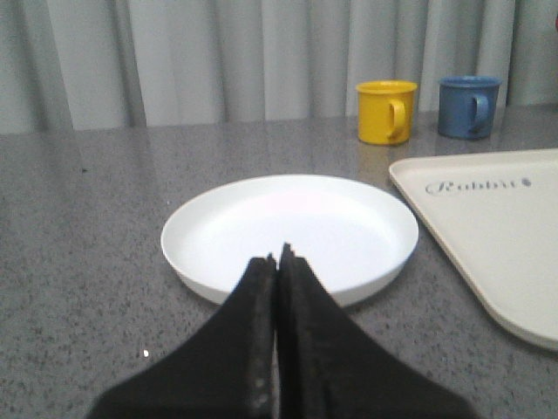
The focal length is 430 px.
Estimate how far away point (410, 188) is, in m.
0.420
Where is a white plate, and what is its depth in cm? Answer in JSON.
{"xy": [355, 233], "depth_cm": 33.9}
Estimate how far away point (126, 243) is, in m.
0.346
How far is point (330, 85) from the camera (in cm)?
72.7
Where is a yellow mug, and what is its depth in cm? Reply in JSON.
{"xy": [384, 99], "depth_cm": 53.8}
